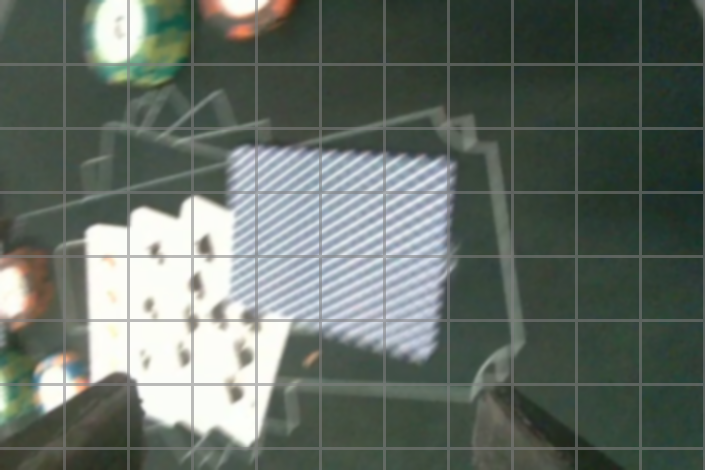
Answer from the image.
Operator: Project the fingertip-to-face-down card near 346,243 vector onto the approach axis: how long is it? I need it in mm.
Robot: 81 millimeters
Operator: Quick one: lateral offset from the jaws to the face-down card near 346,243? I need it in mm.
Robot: right: 11 millimeters
